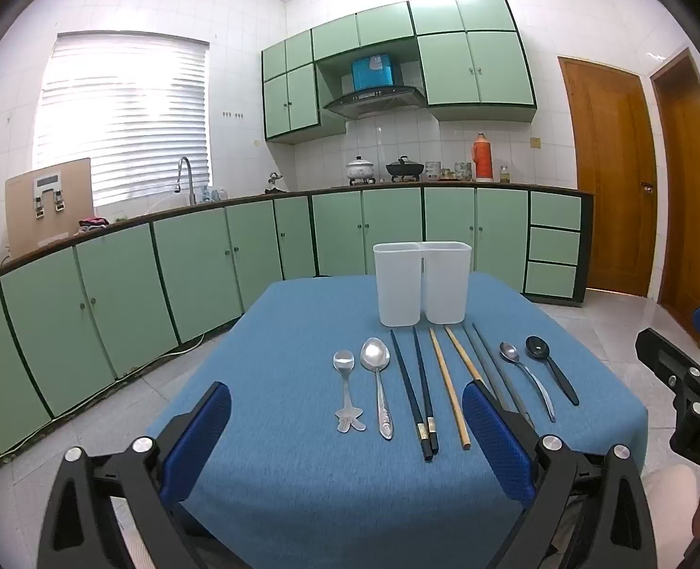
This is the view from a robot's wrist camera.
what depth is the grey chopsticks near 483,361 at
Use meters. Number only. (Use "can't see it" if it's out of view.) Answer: 0.32
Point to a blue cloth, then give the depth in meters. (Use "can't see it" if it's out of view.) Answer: 300,497, 0.17 metres
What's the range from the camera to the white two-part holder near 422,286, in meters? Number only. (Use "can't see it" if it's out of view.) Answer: 0.45
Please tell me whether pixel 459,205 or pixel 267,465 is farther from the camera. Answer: pixel 459,205
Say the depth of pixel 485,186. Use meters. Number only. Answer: 1.63
